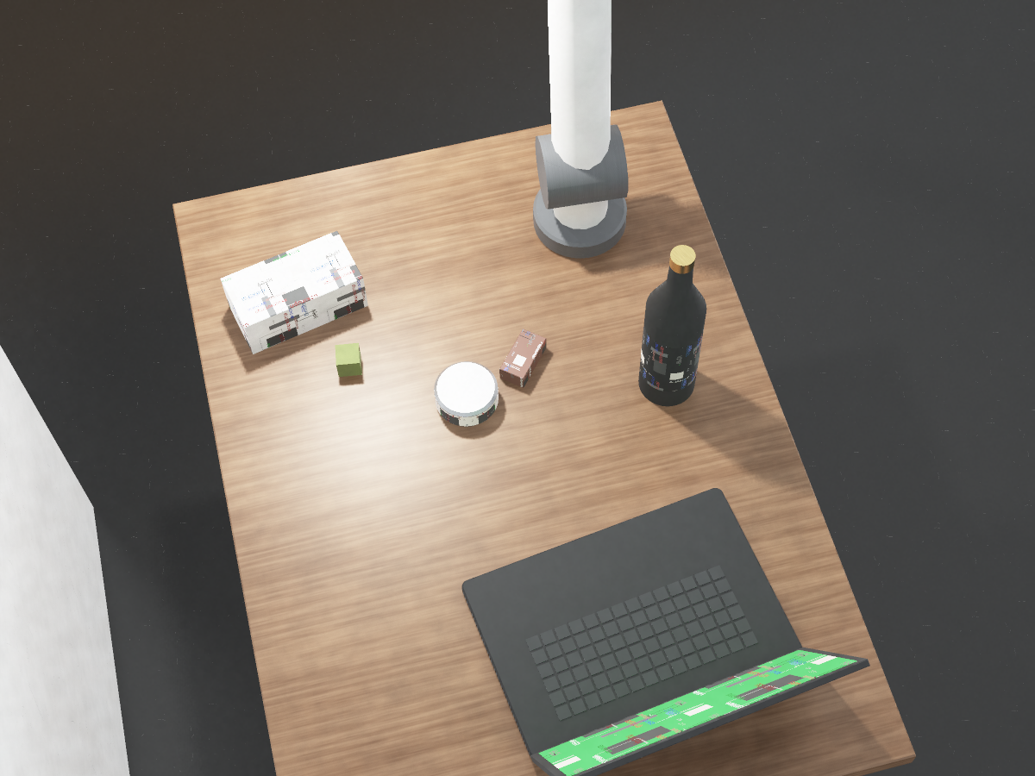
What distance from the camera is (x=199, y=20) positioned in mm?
3646

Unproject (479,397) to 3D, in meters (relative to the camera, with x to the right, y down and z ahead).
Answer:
(-0.051, 0.012, 2.106)

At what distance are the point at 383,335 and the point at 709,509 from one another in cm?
51.0

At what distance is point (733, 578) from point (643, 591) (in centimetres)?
11.4

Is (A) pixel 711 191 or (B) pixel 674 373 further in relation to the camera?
(A) pixel 711 191

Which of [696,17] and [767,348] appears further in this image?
[696,17]

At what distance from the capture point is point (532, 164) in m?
2.34

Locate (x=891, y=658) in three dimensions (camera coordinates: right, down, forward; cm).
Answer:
(67.1, 48.5, 286.2)

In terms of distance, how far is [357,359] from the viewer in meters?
2.14

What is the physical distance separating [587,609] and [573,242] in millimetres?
538

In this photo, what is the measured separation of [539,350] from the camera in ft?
7.06

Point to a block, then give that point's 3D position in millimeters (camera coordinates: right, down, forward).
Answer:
(348, 359), at (-227, -38, 2142)

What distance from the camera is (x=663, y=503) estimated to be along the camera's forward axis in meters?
2.06

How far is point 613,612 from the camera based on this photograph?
1.98 metres

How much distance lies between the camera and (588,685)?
1.93 meters

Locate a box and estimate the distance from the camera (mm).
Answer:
(523, 358), 2146 mm

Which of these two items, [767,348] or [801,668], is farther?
[767,348]

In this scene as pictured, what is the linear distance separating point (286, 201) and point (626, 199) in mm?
493

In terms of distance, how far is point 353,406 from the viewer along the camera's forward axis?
2.14m
